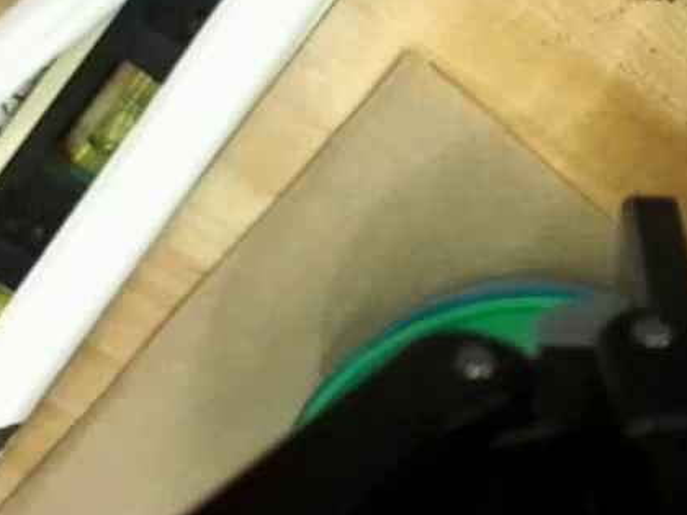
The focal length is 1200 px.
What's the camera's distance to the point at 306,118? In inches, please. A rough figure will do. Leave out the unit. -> 12
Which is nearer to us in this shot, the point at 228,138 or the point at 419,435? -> point at 419,435
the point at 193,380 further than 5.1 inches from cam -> yes
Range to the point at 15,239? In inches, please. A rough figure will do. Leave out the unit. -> 12
